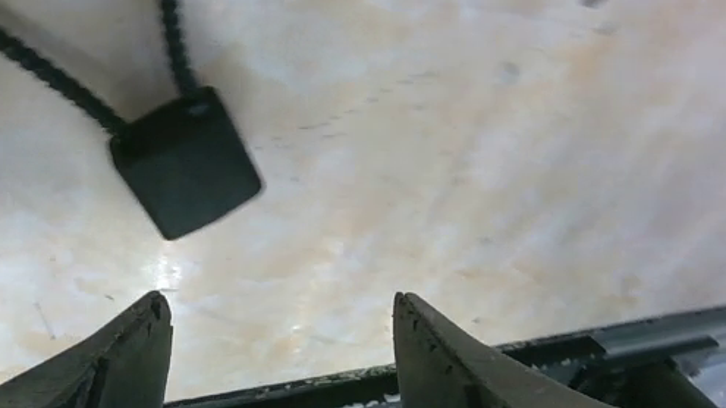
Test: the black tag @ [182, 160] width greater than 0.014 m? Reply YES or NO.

YES

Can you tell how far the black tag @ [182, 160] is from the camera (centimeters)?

15 cm

